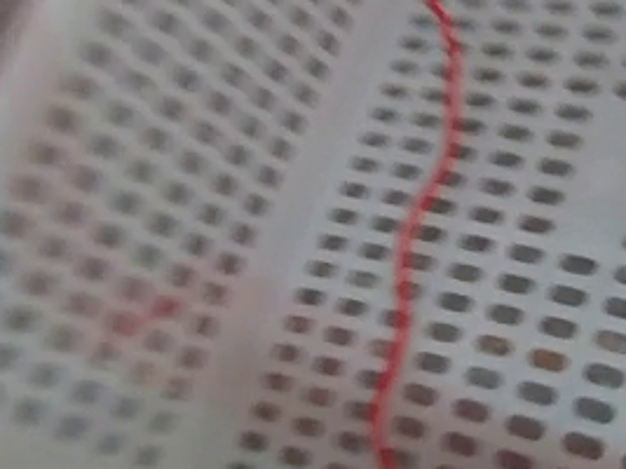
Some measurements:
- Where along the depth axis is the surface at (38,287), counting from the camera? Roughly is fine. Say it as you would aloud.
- twenty-five centimetres
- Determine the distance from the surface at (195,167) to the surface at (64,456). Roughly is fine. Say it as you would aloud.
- nine centimetres
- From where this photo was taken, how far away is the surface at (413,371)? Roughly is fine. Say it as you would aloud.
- twenty-six centimetres
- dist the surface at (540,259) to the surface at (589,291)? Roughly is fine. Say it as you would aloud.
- two centimetres
